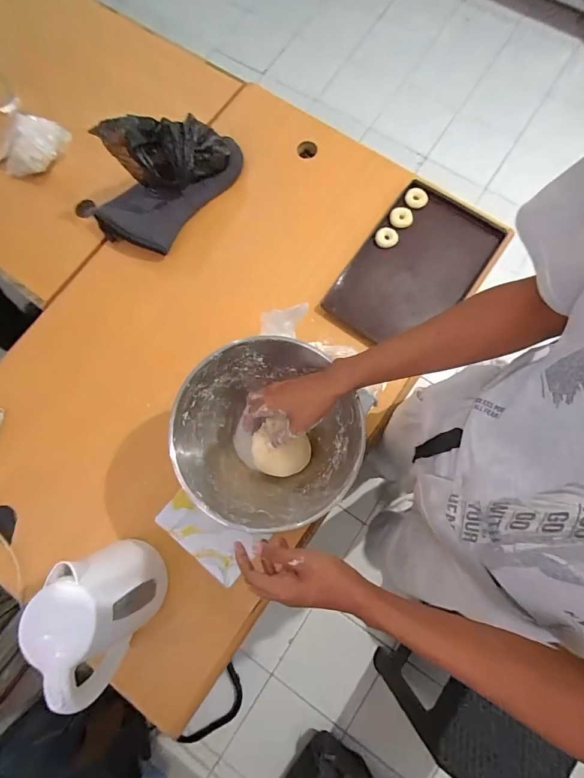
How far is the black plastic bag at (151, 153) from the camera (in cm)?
74.3
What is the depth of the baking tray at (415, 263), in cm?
83.0
